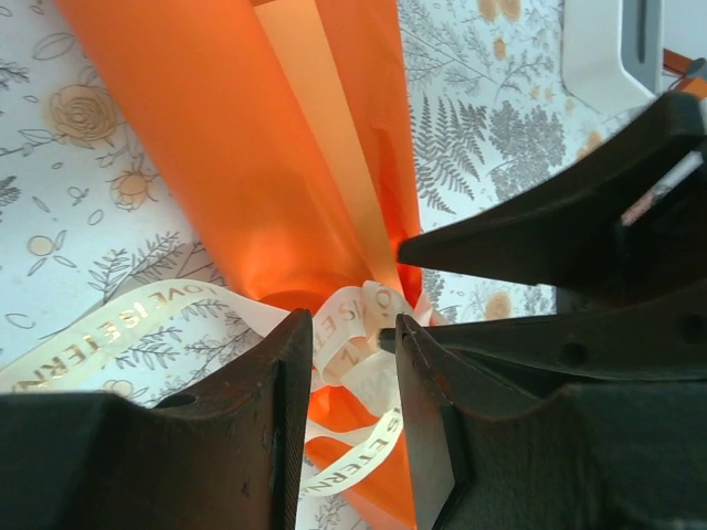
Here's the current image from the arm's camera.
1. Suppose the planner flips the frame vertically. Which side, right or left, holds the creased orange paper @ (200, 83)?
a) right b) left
b
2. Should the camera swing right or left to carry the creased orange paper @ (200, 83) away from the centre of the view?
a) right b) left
a
